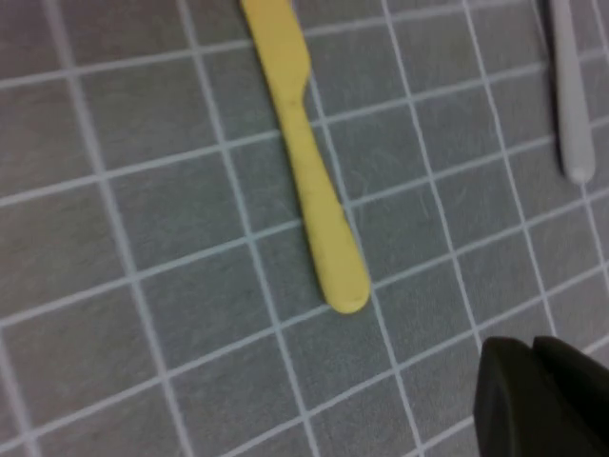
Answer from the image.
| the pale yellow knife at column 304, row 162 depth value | 9.7 inches |
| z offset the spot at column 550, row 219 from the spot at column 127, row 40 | 2.8 inches |
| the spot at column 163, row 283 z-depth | 8.9 inches |
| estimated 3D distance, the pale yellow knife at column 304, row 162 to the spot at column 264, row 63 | 1.8 inches |
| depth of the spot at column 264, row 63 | 9.8 inches |
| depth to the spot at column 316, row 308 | 9.8 inches |
